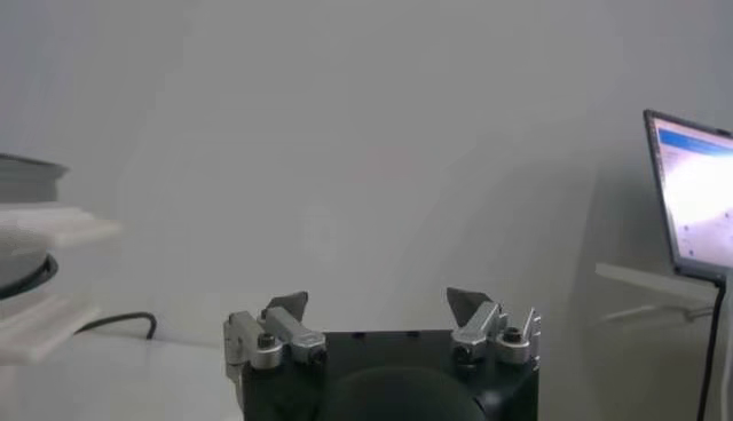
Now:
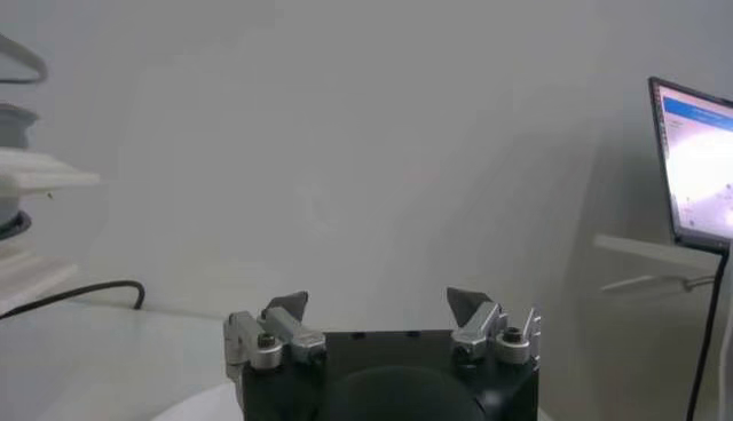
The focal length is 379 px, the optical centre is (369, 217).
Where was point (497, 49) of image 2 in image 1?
[496, 86]
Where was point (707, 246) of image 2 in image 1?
[706, 277]
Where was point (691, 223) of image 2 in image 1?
[690, 253]
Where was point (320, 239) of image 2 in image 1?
[326, 270]
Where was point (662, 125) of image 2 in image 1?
[658, 156]
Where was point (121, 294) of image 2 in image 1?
[134, 325]
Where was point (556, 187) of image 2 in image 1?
[557, 216]
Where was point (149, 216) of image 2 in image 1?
[163, 249]
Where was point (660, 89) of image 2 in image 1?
[655, 121]
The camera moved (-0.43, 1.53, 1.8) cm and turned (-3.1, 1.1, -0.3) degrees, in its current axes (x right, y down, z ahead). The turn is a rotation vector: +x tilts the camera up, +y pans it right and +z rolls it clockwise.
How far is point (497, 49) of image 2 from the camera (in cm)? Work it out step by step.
In image 1: (496, 86)
Lens distortion: small
Corrected for the turn = (496, 86) rotated by (3.1, -1.1, 0.3) degrees = (491, 64)
Shift in y = 64 − 49 = 15 px
Pixels from centre = 64 − 217 = -153 px
Depth = (focal length × move down − pixels from centre × move ahead) ÷ shift = (379 × 1.53 − (-153) × 1.8) ÷ 15 = (579.87 − (-275.4)) ÷ 15 = 855.27 ÷ 15 = 57.0 cm
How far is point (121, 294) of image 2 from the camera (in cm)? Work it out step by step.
In image 1: (134, 325)
Lens distortion: small
Corrected for the turn = (134, 325) rotated by (3.1, -1.1, 0.3) degrees = (127, 303)
Shift in y = 303 − 294 = 9 px, too small to triangulate
Depth by eye ≈ 49.4 cm
